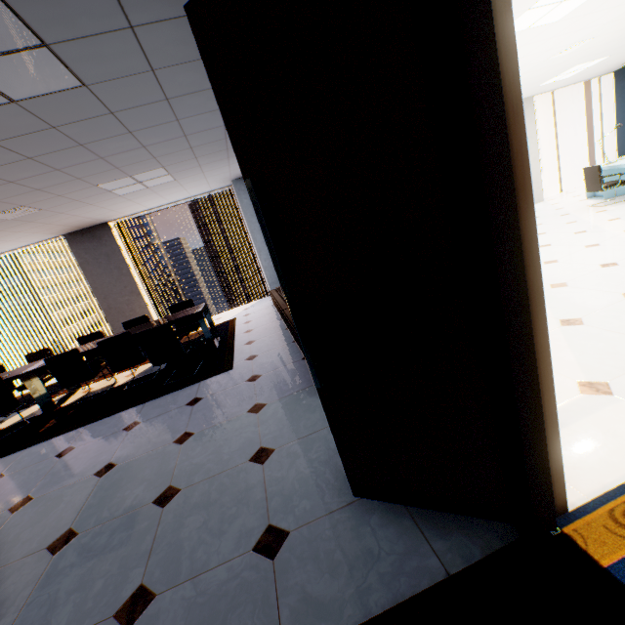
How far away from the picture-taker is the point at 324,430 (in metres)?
2.51

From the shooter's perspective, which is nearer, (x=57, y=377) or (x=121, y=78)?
(x=121, y=78)

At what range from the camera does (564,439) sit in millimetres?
1772

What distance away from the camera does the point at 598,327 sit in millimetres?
2678

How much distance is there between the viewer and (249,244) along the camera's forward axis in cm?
853

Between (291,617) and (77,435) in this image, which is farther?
(77,435)

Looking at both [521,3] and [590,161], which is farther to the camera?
[590,161]

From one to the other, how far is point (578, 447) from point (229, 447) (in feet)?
7.89

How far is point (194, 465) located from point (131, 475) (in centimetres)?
65

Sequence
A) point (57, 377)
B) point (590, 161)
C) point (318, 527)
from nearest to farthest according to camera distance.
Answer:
1. point (318, 527)
2. point (57, 377)
3. point (590, 161)

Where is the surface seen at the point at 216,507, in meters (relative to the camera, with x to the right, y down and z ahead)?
(-0.65, 1.31, 2.10)

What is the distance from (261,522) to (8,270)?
77.3 m

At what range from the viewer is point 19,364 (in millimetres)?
59594

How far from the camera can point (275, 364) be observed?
13.4 ft

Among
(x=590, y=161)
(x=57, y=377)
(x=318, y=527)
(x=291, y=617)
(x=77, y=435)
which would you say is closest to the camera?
(x=291, y=617)

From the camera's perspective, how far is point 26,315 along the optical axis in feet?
191

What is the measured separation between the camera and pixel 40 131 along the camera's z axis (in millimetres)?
2740

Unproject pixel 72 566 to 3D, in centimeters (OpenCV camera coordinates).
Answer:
(-153, 162, 200)

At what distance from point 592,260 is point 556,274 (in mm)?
589

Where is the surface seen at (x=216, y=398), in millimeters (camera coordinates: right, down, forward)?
(-1127, 1012, 3660)

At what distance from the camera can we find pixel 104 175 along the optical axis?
429cm

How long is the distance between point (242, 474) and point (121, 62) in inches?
122

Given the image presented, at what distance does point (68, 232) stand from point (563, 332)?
9162mm
